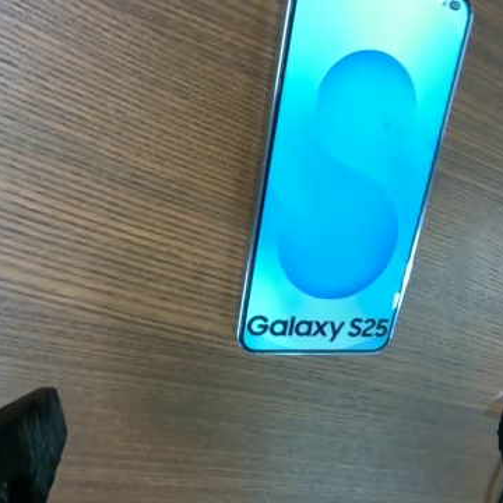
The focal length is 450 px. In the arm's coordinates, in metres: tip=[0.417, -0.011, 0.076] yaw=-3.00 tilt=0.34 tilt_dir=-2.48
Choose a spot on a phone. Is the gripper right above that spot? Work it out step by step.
Phone: at (372, 50)
Spot straight below the gripper: (217, 275)
Gap right in the image ≈ 0.057 m
Gap up in the image ≈ 0.083 m
Image right, in the arm's axes = (cos(yaw), sin(yaw)) = (cos(-3.00), sin(-3.00)) = (-0.990, -0.141)
Image up, in the arm's axes = (-sin(yaw), cos(yaw)) = (0.141, -0.990)
Move = gap right × image right + gap up × image up = 0.057 × (-0.990, -0.141) + 0.083 × (0.141, -0.990) = (-0.045, -0.090) m
Target = tip + move = (0.417, -0.011) + (-0.045, -0.090) = (0.372, -0.101) m
Distance to move = √((-0.045)² + (-0.090)²) = 0.101 m
Lined up (within 0.02 m)? 0.101 ≥ 0.02, so no
